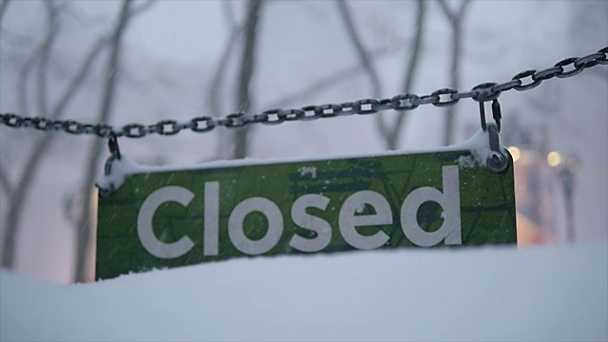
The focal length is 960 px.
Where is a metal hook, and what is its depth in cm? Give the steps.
Location: (492, 133)
Opposite edges: (484, 94), (498, 172)
Size in pixels = sqrt((498 - 484)^2 + (172 - 94)^2) = 79 px
Actual size ≈ 9.5 cm
Distance from the camera = focal length * actual size / size in pixels = 960 * 9.5 / 79 = 115.4 cm
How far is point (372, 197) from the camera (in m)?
1.19
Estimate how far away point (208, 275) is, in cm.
114.1
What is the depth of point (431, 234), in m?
1.16
